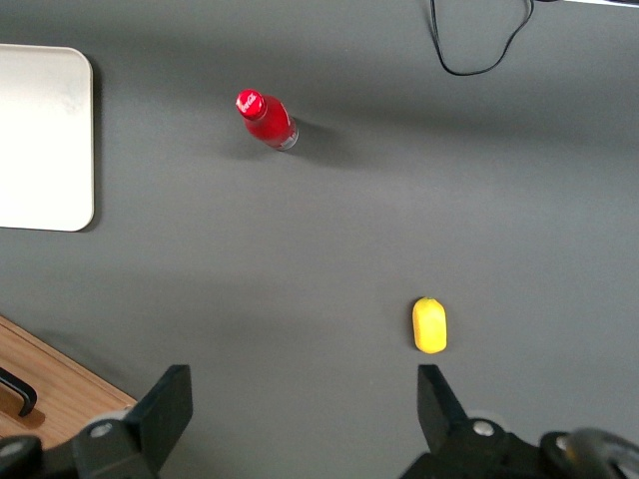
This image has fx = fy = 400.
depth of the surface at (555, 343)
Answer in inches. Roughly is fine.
24 inches.
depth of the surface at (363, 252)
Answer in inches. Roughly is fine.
23 inches.
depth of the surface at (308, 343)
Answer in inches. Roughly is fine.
24 inches.
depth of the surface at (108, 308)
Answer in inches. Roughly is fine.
24 inches.
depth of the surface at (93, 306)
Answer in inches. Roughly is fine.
24 inches.
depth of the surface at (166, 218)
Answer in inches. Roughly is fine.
23 inches.
